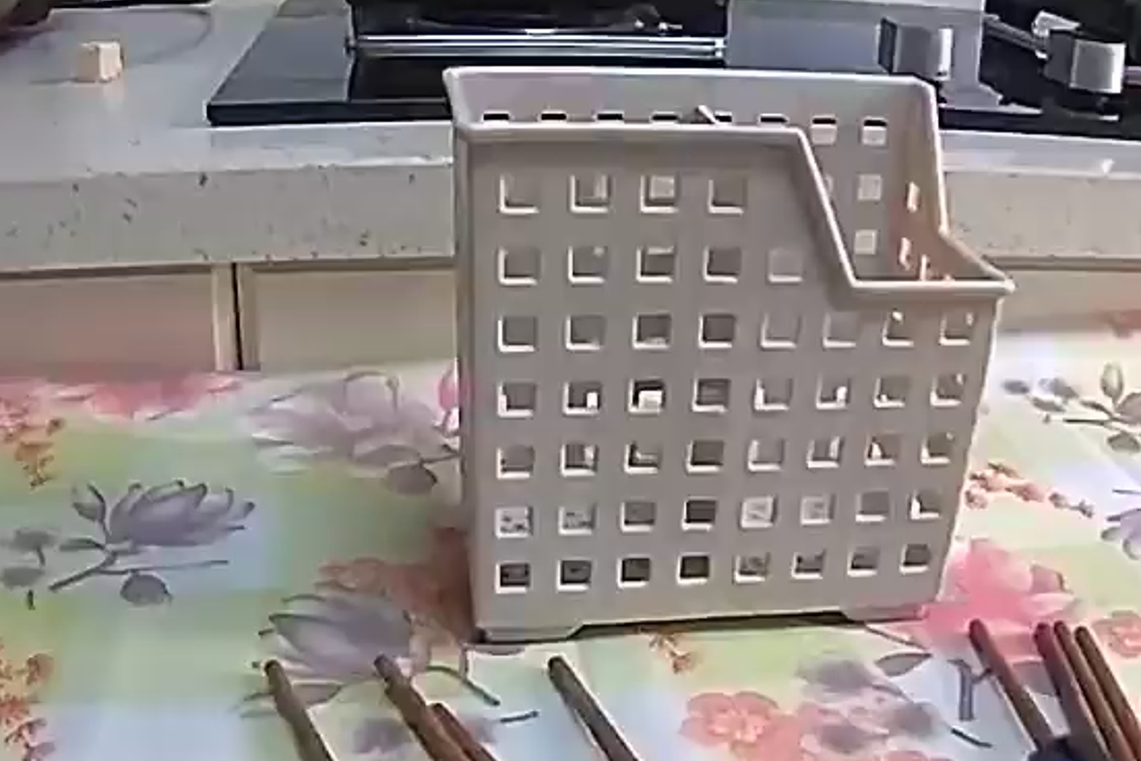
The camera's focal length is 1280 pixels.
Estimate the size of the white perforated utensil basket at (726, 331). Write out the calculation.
Physical span ≈ 16.3 cm
Edge pixels: (724, 70), (744, 615)
Span in the image = √((744 - 724)² + (615 - 70)²) = 545 px
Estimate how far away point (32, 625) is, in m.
0.364
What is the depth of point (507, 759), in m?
0.314
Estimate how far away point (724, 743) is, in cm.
31.9
